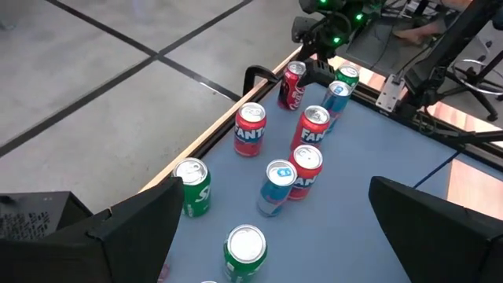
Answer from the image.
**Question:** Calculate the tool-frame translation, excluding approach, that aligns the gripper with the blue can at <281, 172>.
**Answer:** Right 36 mm; down 141 mm.

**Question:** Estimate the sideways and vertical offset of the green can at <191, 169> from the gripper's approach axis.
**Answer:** Left 118 mm; down 134 mm.

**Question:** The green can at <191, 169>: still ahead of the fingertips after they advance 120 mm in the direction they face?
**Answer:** Yes.

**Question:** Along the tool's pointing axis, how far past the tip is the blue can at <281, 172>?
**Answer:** About 298 mm.

